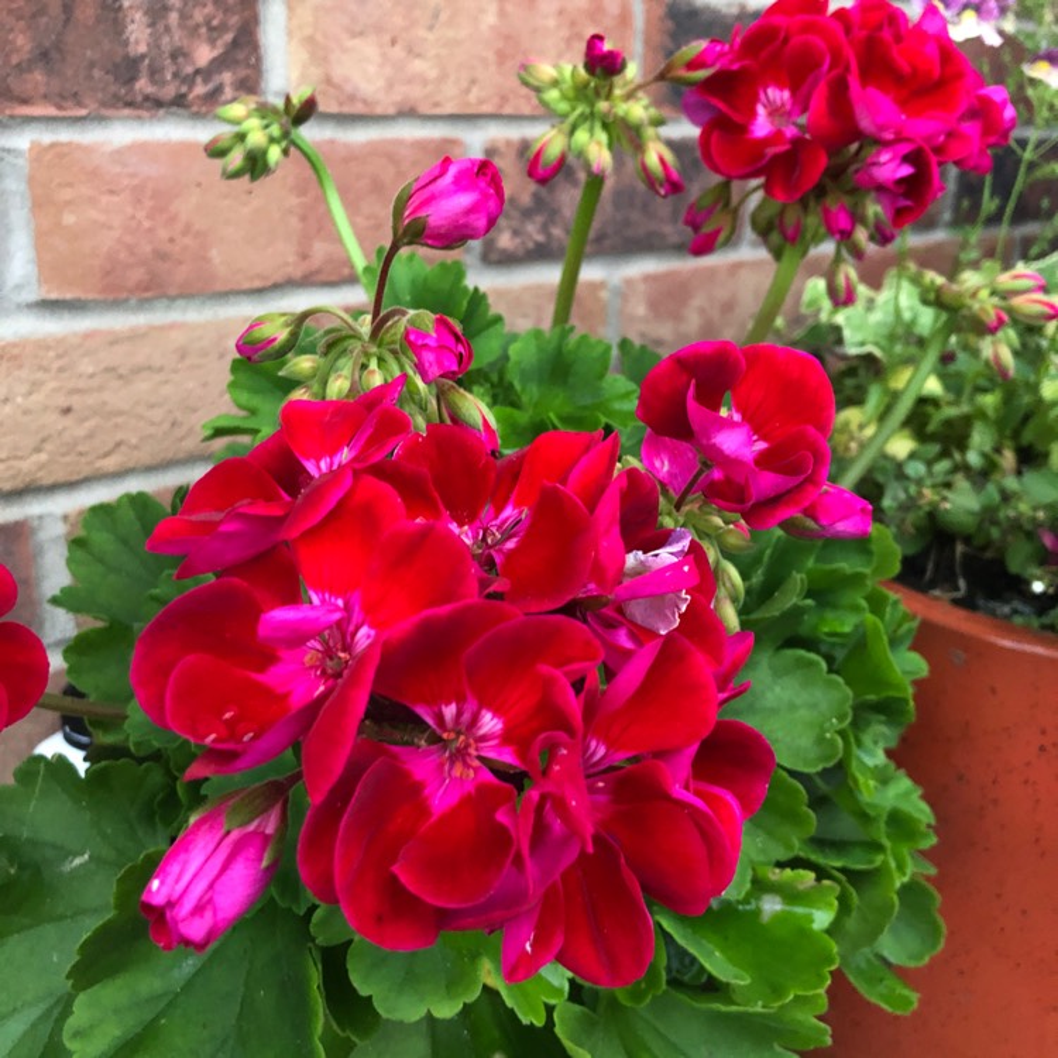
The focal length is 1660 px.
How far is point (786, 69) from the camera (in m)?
0.421
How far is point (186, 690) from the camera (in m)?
0.278
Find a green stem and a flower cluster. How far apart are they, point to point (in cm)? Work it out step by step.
Green stem: pixel (899, 406), depth ≈ 48.7 cm
Flower cluster: pixel (464, 679), depth ≈ 28.1 cm
Difference in the image plane ≈ 13.5 cm
Depth difference = 48.7 - 28.1 = 20.6 cm
Total distance = √(difference in the image plane² + depth difference²) = √(13.5² + 20.6²) = 24.6 cm
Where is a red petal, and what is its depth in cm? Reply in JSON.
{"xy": [377, 858], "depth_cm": 28.1}
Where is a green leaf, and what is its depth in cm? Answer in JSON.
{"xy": [765, 937], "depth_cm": 39.9}
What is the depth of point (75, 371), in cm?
46.9
